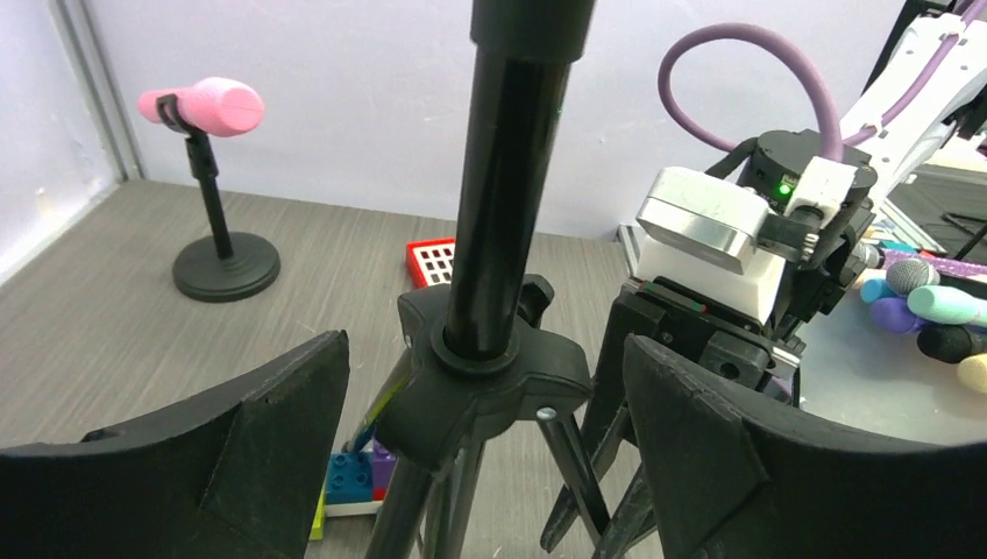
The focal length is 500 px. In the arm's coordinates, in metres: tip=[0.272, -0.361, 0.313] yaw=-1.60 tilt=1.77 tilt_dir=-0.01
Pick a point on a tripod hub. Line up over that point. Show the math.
Tripod hub: at (489, 372)
Where the gripper would land: below the image
Offset right in the image ≈ 0.001 m
Offset up in the image ≈ -0.012 m, after correcting for the viewing angle (in raw pixels, the point is above the landing spot)
Image right, in the arm's axes = (cos(yaw), sin(yaw)) = (cos(-1.60), sin(-1.60)) = (-0.029, -1.000)
Image up, in the arm's axes = (-sin(yaw), cos(yaw)) = (1.000, -0.029)
Move = offset right · image right + offset up · image up = 0.001 · (-0.029, -1.000) + (-0.012) · (1.000, -0.029) = (-0.012, -0.001) m
Target = tip + move = (0.272, -0.361) + (-0.012, -0.001) = (0.260, -0.362) m
Distance to move = √((-0.012)² + (-0.001)²) = 0.012 m
Already lined up (within 0.02 m)? 0.012 < 0.02, so yes
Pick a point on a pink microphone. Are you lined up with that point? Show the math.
Pink microphone: at (204, 104)
Where the gripper would land: below the image
Offset right in the image ≈ -0.215 m
Offset up in the image ≈ 0.279 m
Image right, in the arm's axes = (cos(yaw), sin(yaw)) = (cos(-1.60), sin(-1.60)) = (-0.029, -1.000)
Image up, in the arm's axes = (-sin(yaw), cos(yaw)) = (1.000, -0.029)
Move = offset right · image right + offset up · image up = -0.215 · (-0.029, -1.000) + 0.279 · (1.000, -0.029) = (0.285, 0.207) m
Target = tip + move = (0.272, -0.361) + (0.285, 0.207) = (0.557, -0.154) m
Distance to move = √(0.285² + 0.207²) = 0.352 m
Lined up (within 0.02 m)? 0.352 ≥ 0.02, so no
